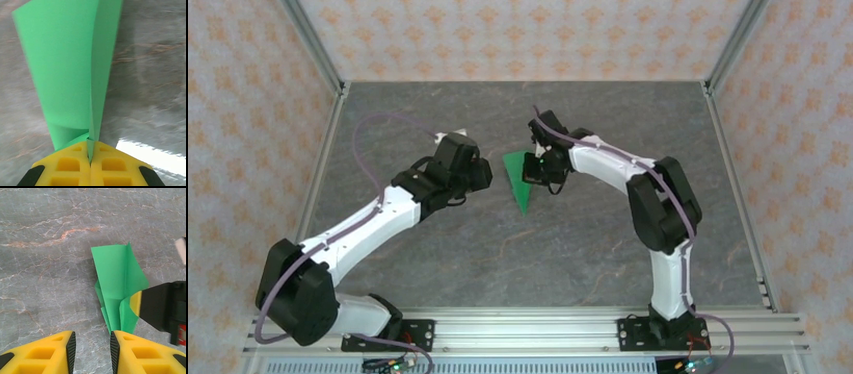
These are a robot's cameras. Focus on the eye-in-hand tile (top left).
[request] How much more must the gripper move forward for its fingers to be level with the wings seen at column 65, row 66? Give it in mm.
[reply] 63
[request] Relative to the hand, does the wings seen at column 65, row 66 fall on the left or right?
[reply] left
